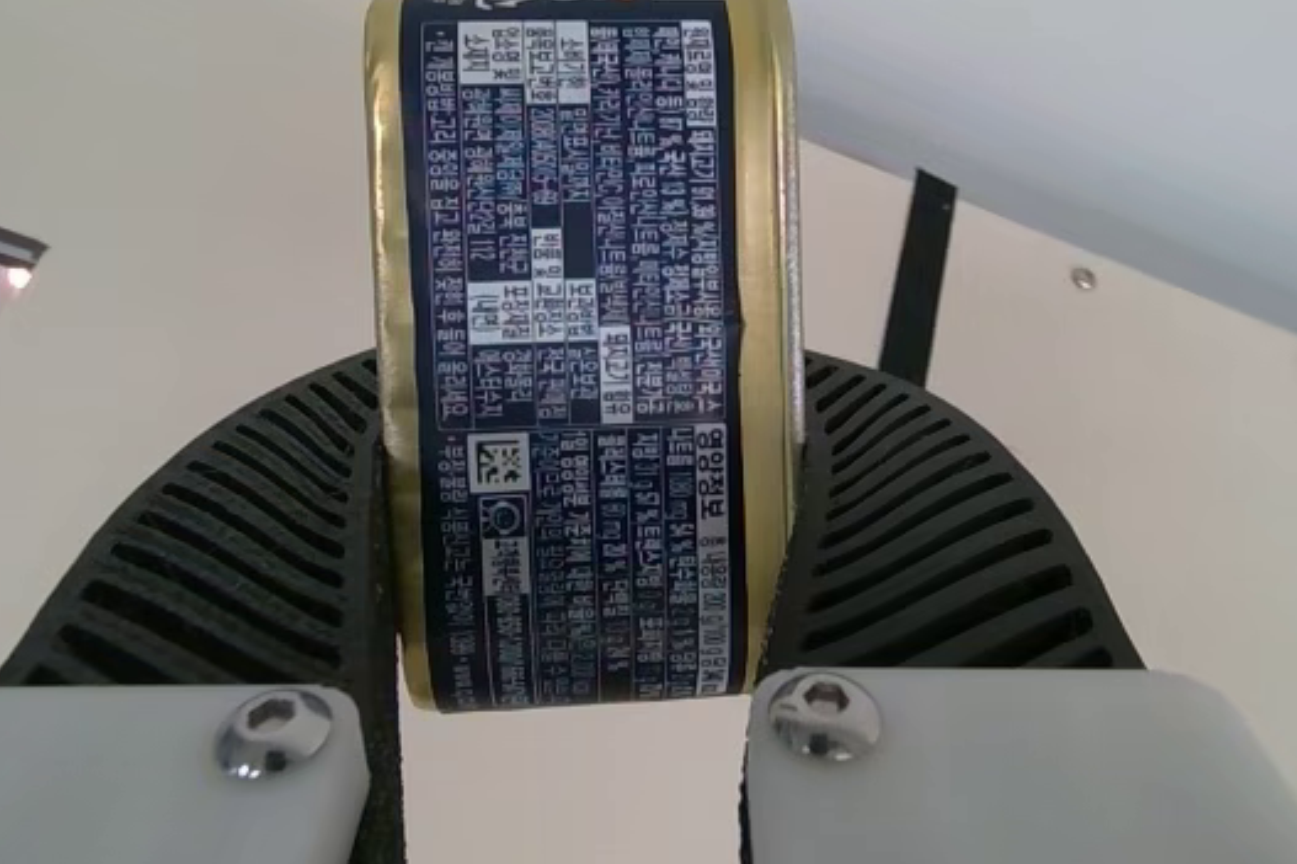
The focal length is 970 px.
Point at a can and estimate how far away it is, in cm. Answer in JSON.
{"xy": [584, 193], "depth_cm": 10.0}
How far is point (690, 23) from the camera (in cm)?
10.1
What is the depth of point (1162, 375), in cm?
49.5
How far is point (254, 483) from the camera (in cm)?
9.5
